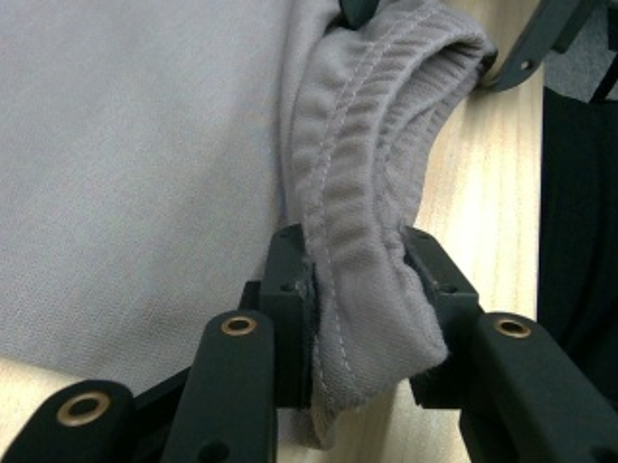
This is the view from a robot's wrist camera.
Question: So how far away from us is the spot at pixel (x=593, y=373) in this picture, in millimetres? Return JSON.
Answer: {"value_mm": 214}

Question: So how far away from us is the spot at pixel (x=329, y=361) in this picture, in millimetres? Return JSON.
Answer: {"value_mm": 79}

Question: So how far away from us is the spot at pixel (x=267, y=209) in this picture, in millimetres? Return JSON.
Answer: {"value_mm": 114}

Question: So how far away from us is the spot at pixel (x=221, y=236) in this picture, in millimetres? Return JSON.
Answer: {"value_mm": 121}

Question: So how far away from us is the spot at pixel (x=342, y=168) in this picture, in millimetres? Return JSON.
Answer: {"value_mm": 93}

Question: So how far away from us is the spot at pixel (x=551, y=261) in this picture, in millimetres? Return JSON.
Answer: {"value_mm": 237}

